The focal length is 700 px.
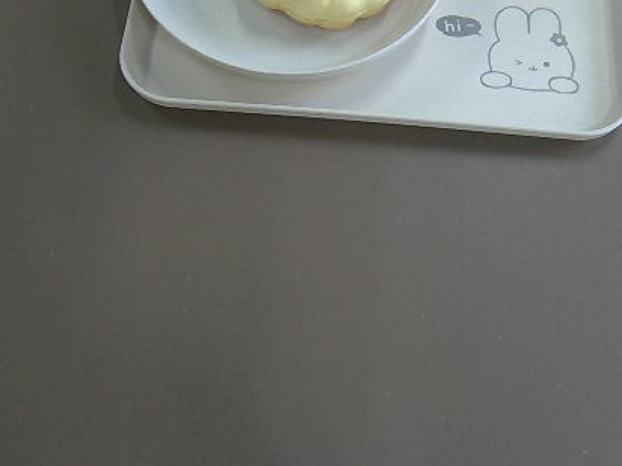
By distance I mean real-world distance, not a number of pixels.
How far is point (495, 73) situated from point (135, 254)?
240 millimetres

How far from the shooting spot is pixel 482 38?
1.442 ft

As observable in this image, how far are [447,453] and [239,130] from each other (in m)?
0.22

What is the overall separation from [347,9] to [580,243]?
19.0 centimetres

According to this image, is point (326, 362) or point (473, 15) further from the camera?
point (473, 15)

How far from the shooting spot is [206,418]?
0.35 meters

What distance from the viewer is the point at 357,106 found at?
42.0cm

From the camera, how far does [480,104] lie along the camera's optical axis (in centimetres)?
42.1

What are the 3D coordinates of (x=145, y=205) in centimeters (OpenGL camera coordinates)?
(-9.3, 1.5, -40.0)

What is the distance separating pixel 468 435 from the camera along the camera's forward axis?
351mm

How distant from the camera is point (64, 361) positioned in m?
0.37

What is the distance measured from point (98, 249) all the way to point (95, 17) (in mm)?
156

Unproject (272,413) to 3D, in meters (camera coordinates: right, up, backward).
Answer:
(-0.020, -0.093, -0.356)

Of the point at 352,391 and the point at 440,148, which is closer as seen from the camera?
the point at 352,391

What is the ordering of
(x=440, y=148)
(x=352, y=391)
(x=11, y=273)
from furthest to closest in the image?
1. (x=440, y=148)
2. (x=11, y=273)
3. (x=352, y=391)

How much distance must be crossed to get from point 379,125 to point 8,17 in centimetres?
24.2

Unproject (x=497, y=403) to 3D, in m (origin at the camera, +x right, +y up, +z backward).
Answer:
(0.096, -0.088, -0.357)

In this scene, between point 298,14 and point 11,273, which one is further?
point 298,14

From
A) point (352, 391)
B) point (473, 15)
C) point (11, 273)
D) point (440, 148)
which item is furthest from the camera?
point (473, 15)

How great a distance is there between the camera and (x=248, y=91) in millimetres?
423

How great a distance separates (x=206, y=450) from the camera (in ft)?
1.15

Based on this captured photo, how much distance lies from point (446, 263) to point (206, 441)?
159 mm

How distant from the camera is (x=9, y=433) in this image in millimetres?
354
